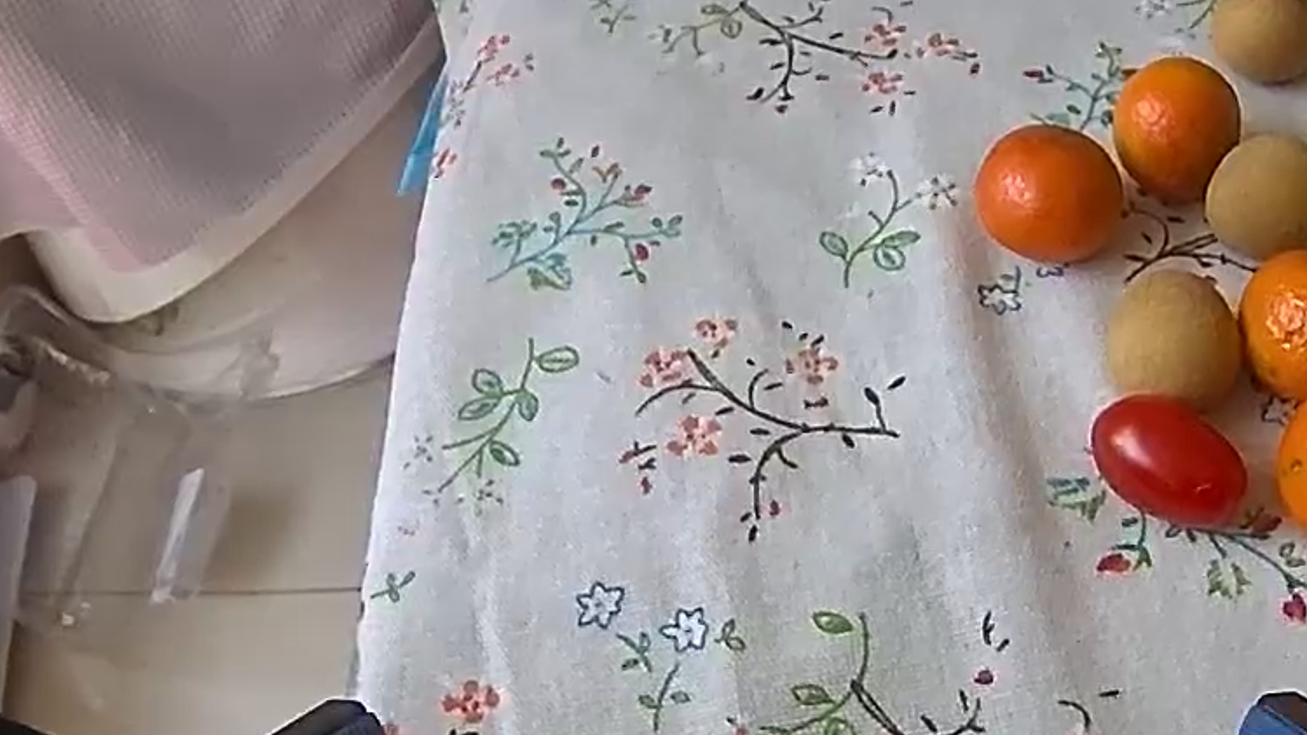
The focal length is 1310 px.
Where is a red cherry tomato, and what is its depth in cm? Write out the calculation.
Pixel: (1168, 461)
Edge pixels: (1098, 415), (1240, 510)
Size in pixels = √((1240 − 1098)² + (510 − 415)²) = 171 px
Actual size ≈ 3.2 cm
Depth = focal length × actual size / size in pixels = 1310 × 3.2 / 171 = 24.5 cm
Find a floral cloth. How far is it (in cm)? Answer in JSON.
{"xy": [800, 706], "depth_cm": 22.8}
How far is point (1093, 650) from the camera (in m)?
0.227
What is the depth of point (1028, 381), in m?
0.264
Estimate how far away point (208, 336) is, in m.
0.687
